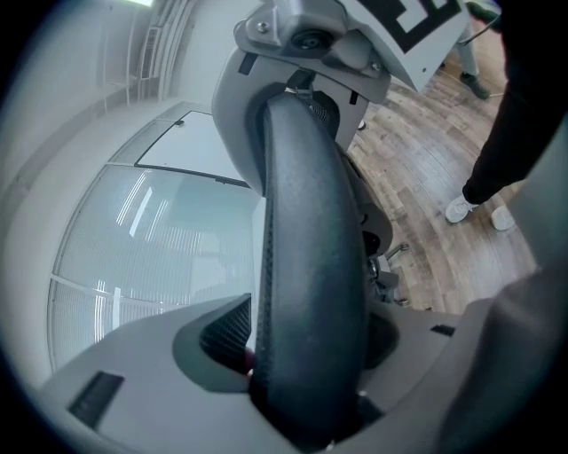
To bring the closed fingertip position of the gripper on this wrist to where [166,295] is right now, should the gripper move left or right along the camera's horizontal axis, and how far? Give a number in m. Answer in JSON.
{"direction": "left", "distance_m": 0.699}

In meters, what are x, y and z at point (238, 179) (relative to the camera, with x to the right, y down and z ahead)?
(-0.311, -0.327, 0.854)

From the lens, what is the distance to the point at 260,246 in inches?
35.48

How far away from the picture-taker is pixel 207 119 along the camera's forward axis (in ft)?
3.591

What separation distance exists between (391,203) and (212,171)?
1.296 metres

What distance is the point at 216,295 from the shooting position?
73.2 cm

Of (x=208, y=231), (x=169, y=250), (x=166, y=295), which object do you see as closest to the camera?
(x=166, y=295)

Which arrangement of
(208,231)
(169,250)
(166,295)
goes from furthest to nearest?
1. (208,231)
2. (169,250)
3. (166,295)

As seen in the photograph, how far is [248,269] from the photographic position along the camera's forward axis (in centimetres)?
91.5

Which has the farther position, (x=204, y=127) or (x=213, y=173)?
(x=204, y=127)

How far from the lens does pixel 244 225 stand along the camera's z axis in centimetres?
107.2

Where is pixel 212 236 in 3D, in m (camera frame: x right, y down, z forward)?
(-0.519, 0.064, 0.904)

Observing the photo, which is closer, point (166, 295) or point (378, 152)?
point (166, 295)

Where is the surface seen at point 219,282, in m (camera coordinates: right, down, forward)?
(-0.417, 0.356, 0.782)

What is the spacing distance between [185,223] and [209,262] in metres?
0.346

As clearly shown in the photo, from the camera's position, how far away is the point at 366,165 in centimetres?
104.6

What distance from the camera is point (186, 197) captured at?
93.6cm

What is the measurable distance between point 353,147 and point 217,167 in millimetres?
1285

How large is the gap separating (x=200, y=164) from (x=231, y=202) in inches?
16.60

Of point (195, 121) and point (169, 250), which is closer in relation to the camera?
point (169, 250)

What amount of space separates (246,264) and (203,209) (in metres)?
0.550

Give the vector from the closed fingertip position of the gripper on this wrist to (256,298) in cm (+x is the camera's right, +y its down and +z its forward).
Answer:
(-19.8, 42.9, 72.6)

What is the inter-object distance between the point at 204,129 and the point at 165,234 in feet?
3.320

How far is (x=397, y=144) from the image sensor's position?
0.779m

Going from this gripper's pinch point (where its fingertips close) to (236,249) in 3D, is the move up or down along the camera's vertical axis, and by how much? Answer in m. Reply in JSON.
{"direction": "down", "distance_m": 0.109}

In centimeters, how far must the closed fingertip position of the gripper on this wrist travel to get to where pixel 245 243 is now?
94.6

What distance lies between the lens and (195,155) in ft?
2.565
